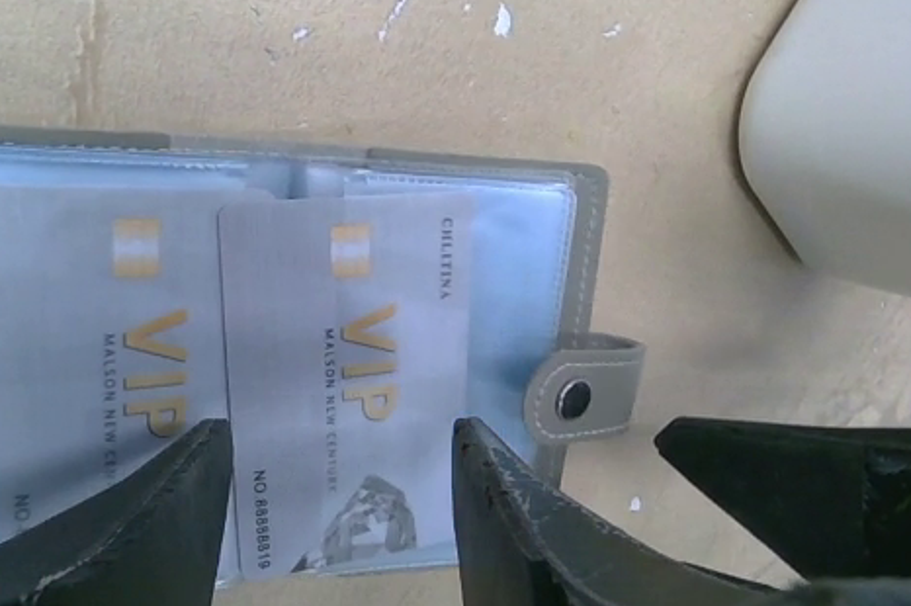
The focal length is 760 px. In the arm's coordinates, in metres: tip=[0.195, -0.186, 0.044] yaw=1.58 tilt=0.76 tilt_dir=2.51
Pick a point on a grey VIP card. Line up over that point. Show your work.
Grey VIP card: pixel (345, 292)
Where the gripper would land: (303, 407)
Gap right in the picture ≈ 0.009 m
Gap up in the picture ≈ 0.025 m
Picture right, in the arm's axes = (cos(yaw), sin(yaw)) = (cos(1.58), sin(1.58)) = (-0.009, 1.000)
Picture up, in the arm's axes = (-sin(yaw), cos(yaw)) = (-1.000, -0.009)
Move = gap right · picture right + gap up · picture up = 0.009 · (-0.009, 1.000) + 0.025 · (-1.000, -0.009) = (-0.025, 0.009) m
Target = tip + move = (0.195, -0.186) + (-0.025, 0.009) = (0.170, -0.177) m
Distance to move = √((-0.025)² + 0.009²) = 0.027 m
Lined up to begin with (within 0.02 m)? 0.027 ≥ 0.02, so no
